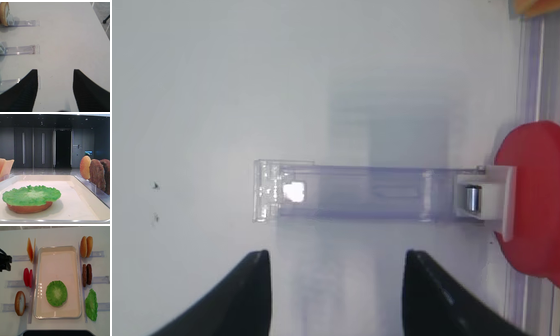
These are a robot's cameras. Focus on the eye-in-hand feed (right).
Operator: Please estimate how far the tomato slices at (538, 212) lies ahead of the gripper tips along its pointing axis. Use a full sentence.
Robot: The remaining forward travel before the fingers are even with the tomato slices at (538, 212) is 7.1 cm.
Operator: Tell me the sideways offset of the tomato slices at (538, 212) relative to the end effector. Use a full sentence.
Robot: Compared with the fingertips, the tomato slices at (538, 212) sits off to the side by 9.7 cm to the right.
